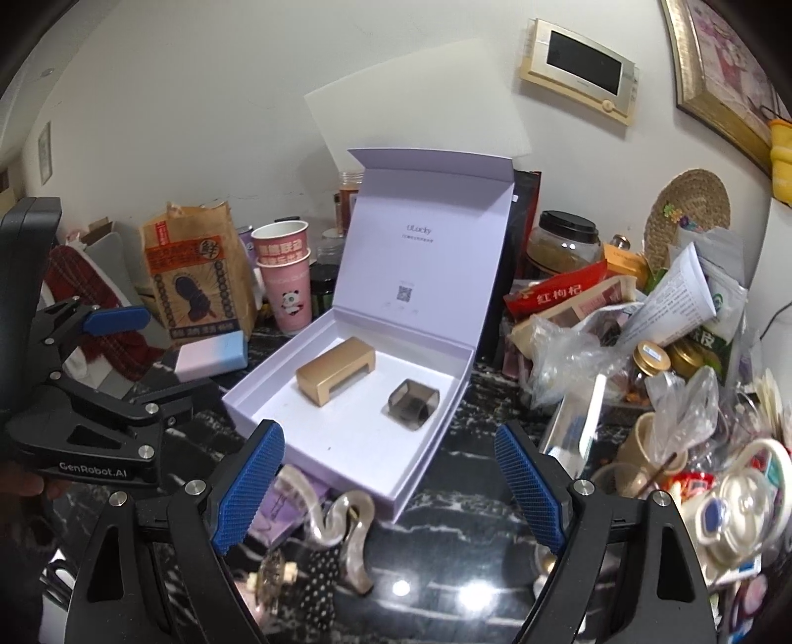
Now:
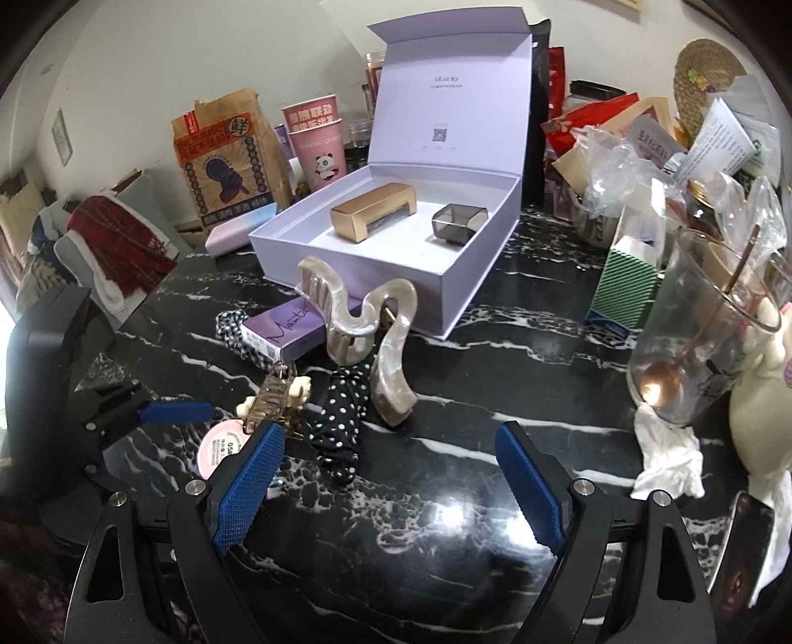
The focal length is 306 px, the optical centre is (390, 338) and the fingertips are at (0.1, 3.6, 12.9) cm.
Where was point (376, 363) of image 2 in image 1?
[344, 557]
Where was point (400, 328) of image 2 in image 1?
[361, 532]
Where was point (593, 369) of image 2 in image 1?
[509, 546]
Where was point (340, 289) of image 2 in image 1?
[315, 505]
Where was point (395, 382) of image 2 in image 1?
[359, 575]
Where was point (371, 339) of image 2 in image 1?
[340, 541]
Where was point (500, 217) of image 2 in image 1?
[450, 400]
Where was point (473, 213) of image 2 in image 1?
[427, 395]
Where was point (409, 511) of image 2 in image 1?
[370, 642]
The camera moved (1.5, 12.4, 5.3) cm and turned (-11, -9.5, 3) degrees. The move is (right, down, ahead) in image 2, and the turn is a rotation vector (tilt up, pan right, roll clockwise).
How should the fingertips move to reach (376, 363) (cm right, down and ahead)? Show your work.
In image 1: (344, 557)
Lens distortion: too large to triangulate
Depth ~ 17.4 cm
Right of the camera = (x - centre x) * depth / focal length = (376 - 390) * 17.4 / 306 = -0.8 cm
Down from the camera = (y - centre y) * depth / focal length = (363 - 338) * 17.4 / 306 = 1.4 cm
From the fingertips = (right, down, depth) - fingertips = (-0.8, 1.4, 17.4) - (0.1, 3.6, 12.9) = (-0.9, -2.2, 4.5) cm
Would closing now pinch that exact spot? no
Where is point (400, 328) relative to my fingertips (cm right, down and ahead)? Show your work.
In image 1: (361, 532)
Lens distortion: too large to triangulate
Depth ~ 19.1 cm
Right of the camera = (x - centre x) * depth / focal length = (400 - 390) * 19.1 / 306 = 0.6 cm
Down from the camera = (y - centre y) * depth / focal length = (328 - 338) * 19.1 / 306 = -0.6 cm
From the fingertips = (right, down, depth) - fingertips = (0.6, -0.6, 19.1) - (0.1, 3.6, 12.9) = (0.5, -4.2, 6.2) cm
Would closing now pinch that exact spot? no
